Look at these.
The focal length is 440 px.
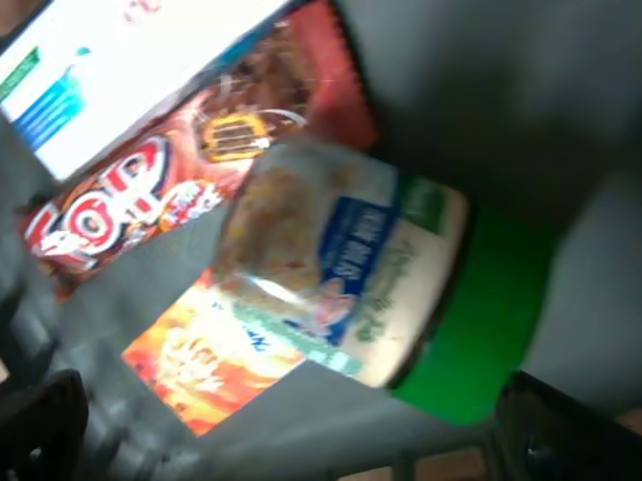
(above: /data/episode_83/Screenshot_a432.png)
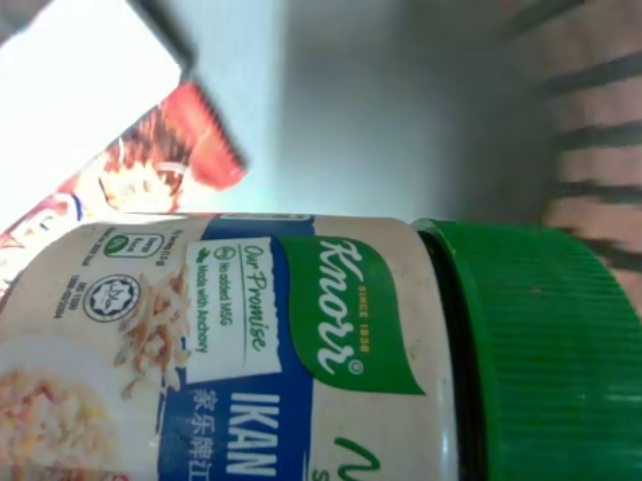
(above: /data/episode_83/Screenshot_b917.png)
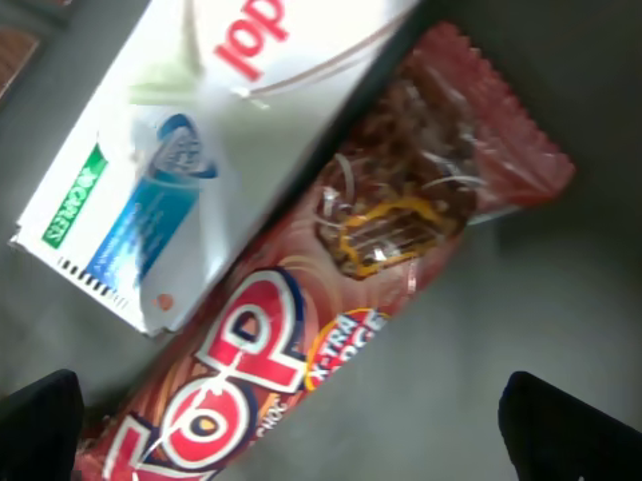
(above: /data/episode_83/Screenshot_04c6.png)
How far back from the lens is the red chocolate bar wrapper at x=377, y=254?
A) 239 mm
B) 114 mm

B

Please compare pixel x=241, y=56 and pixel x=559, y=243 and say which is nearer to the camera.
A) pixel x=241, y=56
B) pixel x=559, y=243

A

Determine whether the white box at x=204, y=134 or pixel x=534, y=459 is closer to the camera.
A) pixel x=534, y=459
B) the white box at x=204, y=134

A

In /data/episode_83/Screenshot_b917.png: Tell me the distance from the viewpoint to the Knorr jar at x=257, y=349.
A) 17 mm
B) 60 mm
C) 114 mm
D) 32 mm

B

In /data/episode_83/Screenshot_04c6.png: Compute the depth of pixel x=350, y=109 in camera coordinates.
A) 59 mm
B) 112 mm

B

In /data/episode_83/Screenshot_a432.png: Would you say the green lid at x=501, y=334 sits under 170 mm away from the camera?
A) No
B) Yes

B

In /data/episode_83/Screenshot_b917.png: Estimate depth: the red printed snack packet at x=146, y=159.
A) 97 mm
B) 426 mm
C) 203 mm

C

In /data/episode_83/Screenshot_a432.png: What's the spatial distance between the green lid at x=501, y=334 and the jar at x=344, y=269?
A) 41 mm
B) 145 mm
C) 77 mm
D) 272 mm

A

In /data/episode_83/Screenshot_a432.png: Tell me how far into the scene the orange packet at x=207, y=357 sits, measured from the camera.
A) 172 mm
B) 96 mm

A

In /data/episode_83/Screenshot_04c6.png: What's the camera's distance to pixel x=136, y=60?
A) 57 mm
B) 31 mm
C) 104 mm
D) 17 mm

C

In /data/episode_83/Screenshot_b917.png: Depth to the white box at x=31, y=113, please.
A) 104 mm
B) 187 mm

B

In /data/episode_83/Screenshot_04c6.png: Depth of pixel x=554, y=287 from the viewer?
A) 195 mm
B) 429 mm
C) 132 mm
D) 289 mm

C

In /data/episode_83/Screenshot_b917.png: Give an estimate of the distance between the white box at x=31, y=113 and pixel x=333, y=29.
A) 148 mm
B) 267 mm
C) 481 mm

A

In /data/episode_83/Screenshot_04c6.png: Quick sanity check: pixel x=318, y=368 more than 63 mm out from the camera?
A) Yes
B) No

A

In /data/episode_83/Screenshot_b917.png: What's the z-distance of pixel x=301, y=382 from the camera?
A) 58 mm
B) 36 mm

A

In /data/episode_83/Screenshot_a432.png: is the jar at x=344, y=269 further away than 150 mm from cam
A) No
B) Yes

A

